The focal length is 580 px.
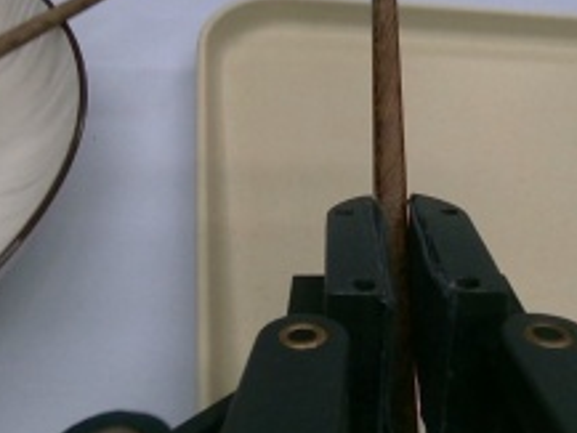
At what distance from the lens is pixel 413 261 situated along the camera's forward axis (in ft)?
0.301

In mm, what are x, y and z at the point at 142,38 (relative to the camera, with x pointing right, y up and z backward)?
(-53, 65, -215)

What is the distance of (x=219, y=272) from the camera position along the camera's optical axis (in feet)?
0.496

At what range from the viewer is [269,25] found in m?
0.220

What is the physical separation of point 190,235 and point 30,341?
4.7 cm

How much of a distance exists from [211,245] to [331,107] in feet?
0.243

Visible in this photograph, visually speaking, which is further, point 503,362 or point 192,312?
point 192,312

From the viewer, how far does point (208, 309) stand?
140 mm

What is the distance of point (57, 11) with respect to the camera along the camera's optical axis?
16.2cm

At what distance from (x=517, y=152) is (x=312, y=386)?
0.529 ft

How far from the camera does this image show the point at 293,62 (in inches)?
8.38

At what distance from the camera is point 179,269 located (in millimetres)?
156

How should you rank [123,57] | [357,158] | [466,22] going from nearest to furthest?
1. [357,158]
2. [123,57]
3. [466,22]

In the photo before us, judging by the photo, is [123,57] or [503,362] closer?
[503,362]

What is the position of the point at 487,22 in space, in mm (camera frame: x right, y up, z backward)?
(83, 81, -234)

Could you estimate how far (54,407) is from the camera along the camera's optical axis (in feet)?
0.430

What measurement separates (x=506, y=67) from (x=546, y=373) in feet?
0.636

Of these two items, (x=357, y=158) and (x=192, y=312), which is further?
(x=357, y=158)

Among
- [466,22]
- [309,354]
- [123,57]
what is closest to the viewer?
[309,354]

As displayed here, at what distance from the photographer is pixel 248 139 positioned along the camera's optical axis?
18.6 centimetres

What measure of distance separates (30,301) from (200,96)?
0.076 m

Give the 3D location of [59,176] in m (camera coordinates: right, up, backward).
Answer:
(-0.050, 0.009, -0.130)

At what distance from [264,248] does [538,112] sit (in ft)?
0.407
